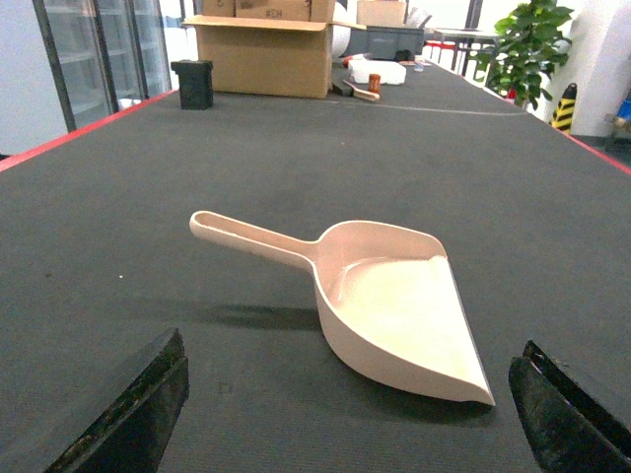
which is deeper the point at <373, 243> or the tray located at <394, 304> the point at <373, 243>
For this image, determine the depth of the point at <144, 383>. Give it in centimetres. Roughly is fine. 8 cm
